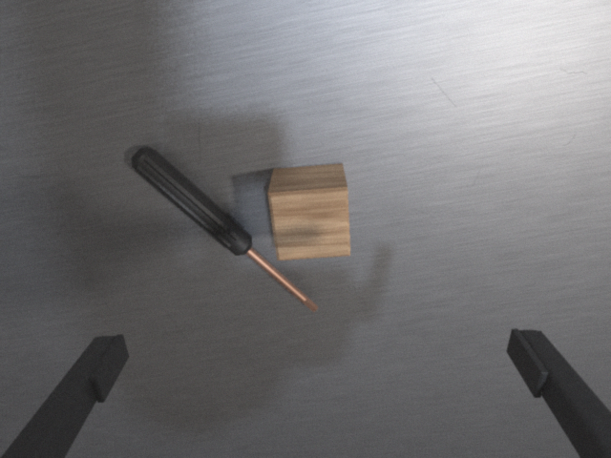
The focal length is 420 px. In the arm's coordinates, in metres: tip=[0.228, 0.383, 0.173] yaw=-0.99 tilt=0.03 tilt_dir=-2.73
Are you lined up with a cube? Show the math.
Cube: pixel (309, 212)
Spot straight below the gripper: (314, 209)
Gap right in the image ~ -0.001 m
Gap up in the image ~ -0.002 m
Image right, in the arm's axes = (cos(yaw), sin(yaw)) = (cos(-0.99), sin(-0.99)) = (0.549, -0.836)
Image up, in the arm's axes = (-sin(yaw), cos(yaw)) = (0.836, 0.549)
Move = gap right * image right + gap up * image up = -0.001 * (0.549, -0.836) + (-0.002) * (0.836, 0.549) = (-0.002, 0.000) m
Target = tip + move = (0.228, 0.383) + (-0.002, 0.000) = (0.226, 0.383) m
Length of the move = sqrt((-0.002)**2 + 0.000**2) = 0.002 m
Lined up (within 0.02 m)? 0.002 < 0.02, so yes
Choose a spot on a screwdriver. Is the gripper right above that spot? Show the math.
Screwdriver: pixel (205, 213)
Spot straight below the gripper: (314, 209)
Gap right in the image ~ -0.055 m
Gap up in the image ~ -0.011 m
Image right, in the arm's axes = (cos(yaw), sin(yaw)) = (cos(-0.99), sin(-0.99)) = (0.549, -0.836)
Image up, in the arm's axes = (-sin(yaw), cos(yaw)) = (0.836, 0.549)
Move = gap right * image right + gap up * image up = -0.055 * (0.549, -0.836) + (-0.011) * (0.836, 0.549) = (-0.039, 0.040) m
Target = tip + move = (0.228, 0.383) + (-0.039, 0.040) = (0.189, 0.423) m
Length of the move = sqrt((-0.039)**2 + 0.040**2) = 0.056 m
Lined up (within 0.02 m)? 0.056 >= 0.02, so no
